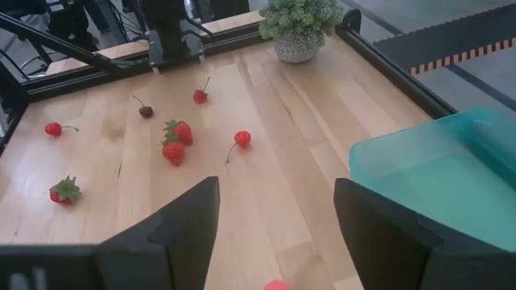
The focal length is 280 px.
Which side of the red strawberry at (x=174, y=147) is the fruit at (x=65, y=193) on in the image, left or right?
left
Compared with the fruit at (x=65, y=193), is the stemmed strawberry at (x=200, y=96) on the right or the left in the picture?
right
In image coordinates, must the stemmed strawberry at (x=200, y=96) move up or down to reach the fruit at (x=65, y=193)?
down
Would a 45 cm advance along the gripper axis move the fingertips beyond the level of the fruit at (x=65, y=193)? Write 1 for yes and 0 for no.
1
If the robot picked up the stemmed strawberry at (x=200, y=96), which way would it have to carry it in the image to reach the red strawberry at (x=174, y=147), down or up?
down
